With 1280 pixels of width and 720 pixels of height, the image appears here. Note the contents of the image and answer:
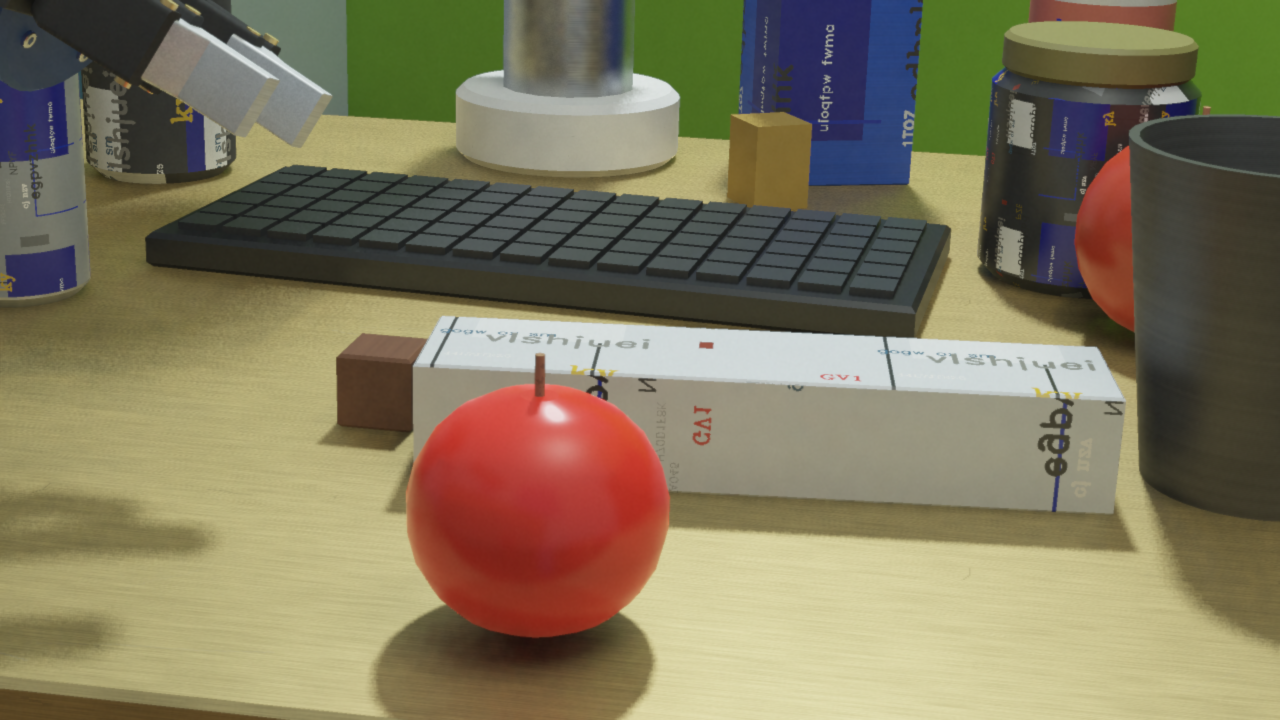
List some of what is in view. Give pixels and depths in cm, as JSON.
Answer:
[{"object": "box", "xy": [816, 409], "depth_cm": 54.6}]

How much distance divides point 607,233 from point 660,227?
0.96 inches

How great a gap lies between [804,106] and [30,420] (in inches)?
17.29

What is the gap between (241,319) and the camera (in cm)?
70.3

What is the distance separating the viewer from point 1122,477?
580mm

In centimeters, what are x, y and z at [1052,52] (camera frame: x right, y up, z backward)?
(15.6, 11.7, -73.8)

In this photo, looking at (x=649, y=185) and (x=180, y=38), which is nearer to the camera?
(x=180, y=38)

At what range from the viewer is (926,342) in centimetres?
58.4

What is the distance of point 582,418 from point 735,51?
3617 mm

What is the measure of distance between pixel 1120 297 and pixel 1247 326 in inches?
6.27

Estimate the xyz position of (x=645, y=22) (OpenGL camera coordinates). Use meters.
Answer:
(0.012, 0.722, -4.163)

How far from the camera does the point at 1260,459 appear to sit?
54.3cm

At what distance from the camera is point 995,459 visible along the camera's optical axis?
21.56 inches

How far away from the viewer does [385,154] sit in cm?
97.2

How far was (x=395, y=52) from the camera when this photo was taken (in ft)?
15.648

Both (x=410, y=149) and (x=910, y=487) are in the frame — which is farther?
(x=410, y=149)

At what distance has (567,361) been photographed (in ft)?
1.824

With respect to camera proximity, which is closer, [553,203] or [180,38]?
[180,38]
